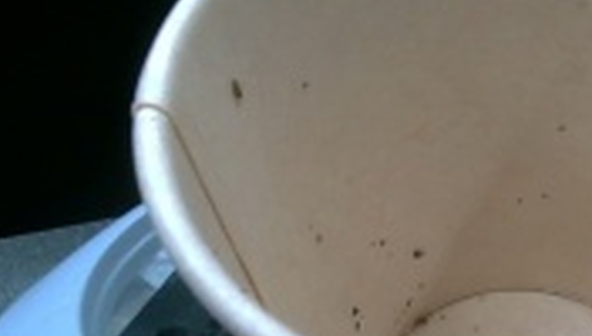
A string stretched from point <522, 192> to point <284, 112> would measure 0.064 m.
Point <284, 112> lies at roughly 0.089 m from the camera.
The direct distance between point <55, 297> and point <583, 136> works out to 0.133 m.
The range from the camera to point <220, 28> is 0.077 m.
